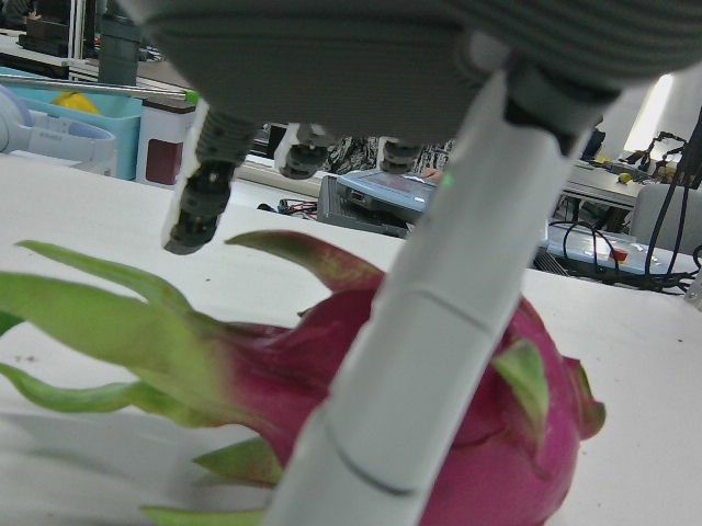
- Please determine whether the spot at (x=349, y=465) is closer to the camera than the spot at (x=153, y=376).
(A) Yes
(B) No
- (A) Yes
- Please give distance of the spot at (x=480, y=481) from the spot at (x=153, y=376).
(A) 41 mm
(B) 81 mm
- (B) 81 mm
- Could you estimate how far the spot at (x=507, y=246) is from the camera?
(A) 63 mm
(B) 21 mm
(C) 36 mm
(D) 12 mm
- (A) 63 mm
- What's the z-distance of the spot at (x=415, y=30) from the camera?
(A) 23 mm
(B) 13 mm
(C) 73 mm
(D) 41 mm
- (C) 73 mm
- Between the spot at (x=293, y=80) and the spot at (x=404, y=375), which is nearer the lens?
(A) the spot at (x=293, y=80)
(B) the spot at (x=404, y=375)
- (B) the spot at (x=404, y=375)
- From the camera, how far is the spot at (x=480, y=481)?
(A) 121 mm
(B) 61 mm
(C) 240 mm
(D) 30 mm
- (A) 121 mm
